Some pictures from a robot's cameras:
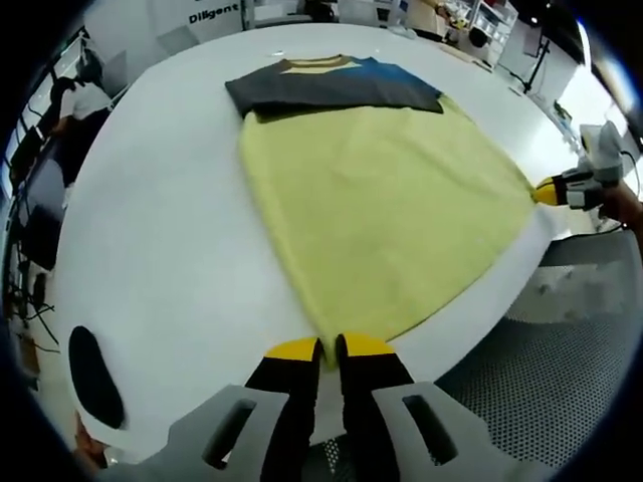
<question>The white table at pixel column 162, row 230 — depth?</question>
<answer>0.145m</answer>
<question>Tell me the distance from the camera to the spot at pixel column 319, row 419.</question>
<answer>0.101m</answer>
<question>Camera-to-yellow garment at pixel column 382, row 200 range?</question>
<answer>0.168m</answer>
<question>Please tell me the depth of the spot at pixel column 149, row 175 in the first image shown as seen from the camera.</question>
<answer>0.168m</answer>
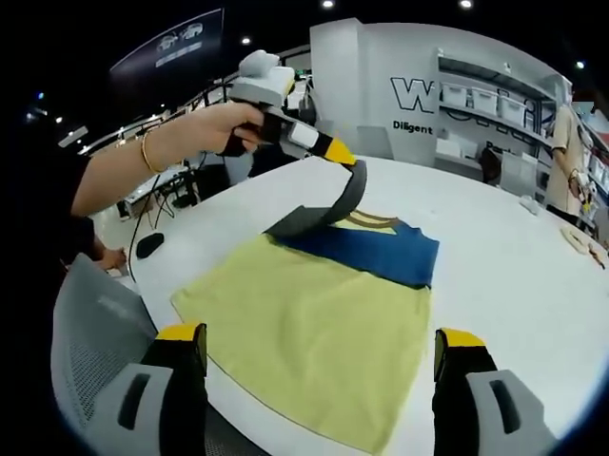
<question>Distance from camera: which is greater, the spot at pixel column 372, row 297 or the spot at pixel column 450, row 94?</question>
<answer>The spot at pixel column 450, row 94</answer>
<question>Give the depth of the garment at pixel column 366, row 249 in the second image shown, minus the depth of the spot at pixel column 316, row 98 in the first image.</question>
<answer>0.143m</answer>
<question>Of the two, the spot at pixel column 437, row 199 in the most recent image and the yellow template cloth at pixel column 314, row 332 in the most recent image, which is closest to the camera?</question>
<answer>The yellow template cloth at pixel column 314, row 332 in the most recent image</answer>
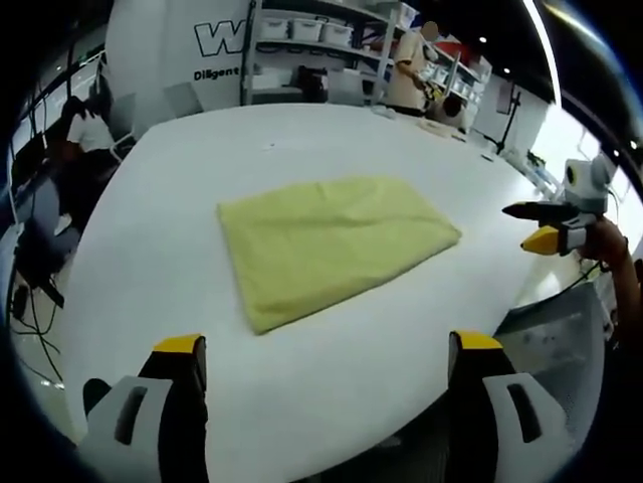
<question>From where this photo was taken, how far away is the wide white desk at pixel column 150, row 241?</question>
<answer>0.239m</answer>
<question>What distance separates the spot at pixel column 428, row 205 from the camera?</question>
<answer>0.404m</answer>
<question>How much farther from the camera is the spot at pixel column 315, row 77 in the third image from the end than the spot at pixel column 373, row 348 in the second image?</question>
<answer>0.046m</answer>
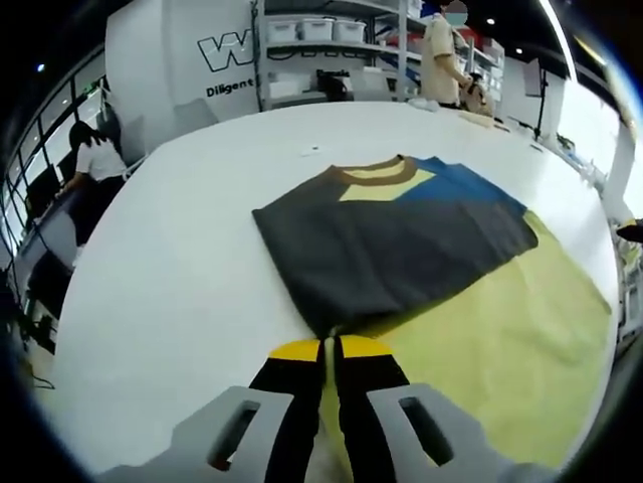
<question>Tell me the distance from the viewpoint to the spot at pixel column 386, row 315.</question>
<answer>0.125m</answer>
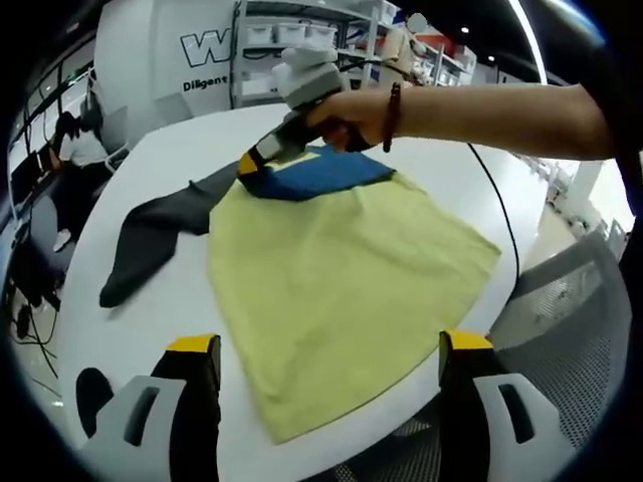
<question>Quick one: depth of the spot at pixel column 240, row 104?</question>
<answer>1.608m</answer>
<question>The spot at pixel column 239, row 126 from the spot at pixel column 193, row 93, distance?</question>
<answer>2.033m</answer>
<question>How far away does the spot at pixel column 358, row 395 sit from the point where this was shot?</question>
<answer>0.132m</answer>
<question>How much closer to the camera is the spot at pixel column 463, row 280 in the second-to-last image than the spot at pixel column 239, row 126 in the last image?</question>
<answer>0.442m</answer>
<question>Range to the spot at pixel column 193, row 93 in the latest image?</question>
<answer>1.599m</answer>
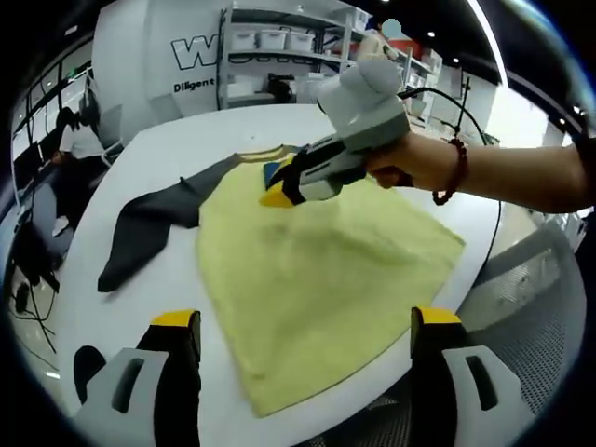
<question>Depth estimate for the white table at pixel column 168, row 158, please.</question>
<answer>0.412m</answer>
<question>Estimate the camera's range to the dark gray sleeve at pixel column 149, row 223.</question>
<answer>0.233m</answer>
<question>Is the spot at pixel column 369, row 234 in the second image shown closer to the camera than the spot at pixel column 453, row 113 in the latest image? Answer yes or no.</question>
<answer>Yes</answer>
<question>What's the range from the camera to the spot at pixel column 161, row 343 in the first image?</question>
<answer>0.109m</answer>
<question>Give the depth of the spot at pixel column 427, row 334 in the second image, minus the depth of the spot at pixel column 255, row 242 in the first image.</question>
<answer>0.061m</answer>
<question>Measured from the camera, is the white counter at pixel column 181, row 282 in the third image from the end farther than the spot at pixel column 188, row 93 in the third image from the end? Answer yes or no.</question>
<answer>No</answer>
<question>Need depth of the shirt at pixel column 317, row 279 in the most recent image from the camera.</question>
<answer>0.205m</answer>
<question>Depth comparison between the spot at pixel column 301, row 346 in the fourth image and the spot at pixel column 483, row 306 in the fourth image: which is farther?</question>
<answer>The spot at pixel column 483, row 306 in the fourth image</answer>
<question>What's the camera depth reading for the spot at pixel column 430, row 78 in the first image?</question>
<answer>0.326m</answer>
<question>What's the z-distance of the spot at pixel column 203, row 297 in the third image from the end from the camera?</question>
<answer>0.144m</answer>
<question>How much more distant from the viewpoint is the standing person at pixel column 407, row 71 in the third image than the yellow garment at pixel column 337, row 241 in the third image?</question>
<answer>0.715m</answer>
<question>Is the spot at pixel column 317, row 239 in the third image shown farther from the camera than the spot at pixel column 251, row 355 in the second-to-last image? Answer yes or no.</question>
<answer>Yes</answer>
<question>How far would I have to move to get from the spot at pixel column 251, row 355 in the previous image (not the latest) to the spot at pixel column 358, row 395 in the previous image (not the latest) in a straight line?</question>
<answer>0.093m</answer>
